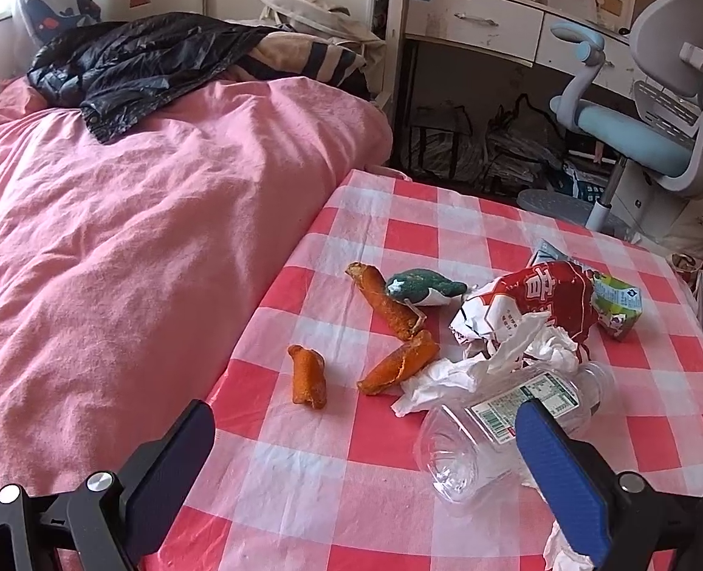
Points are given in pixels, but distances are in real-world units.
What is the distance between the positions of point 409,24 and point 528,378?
113.8 centimetres

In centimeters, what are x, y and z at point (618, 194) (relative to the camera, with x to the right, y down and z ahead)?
(96.7, -34.1, 108.2)

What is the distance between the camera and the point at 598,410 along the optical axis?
0.25m

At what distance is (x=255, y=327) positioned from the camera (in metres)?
0.28

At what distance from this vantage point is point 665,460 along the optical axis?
0.20m

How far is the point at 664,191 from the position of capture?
807mm

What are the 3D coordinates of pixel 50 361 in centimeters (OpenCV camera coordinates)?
(-20.0, 4.8, 18.5)

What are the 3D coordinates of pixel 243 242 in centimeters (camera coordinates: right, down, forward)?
(-9.8, -3.9, 33.0)

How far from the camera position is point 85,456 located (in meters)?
0.16

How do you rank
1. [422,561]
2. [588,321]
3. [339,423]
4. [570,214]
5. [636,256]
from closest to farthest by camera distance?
[422,561]
[339,423]
[588,321]
[636,256]
[570,214]

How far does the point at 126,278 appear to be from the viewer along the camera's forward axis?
250 millimetres

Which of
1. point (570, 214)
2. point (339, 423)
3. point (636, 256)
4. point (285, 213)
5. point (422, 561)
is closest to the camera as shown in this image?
point (422, 561)

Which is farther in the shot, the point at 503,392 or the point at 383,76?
the point at 383,76

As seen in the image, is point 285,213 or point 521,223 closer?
point 285,213

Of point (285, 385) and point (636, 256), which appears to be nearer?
point (285, 385)

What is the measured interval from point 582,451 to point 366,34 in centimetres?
107.5

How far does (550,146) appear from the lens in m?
1.40

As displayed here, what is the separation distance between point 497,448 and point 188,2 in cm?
144.7

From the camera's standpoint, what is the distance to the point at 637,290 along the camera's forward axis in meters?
0.30

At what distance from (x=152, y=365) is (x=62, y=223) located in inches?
7.87

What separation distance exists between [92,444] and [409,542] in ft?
0.64

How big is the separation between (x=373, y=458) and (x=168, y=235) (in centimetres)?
23.9

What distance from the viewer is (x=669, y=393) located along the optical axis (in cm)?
25.4
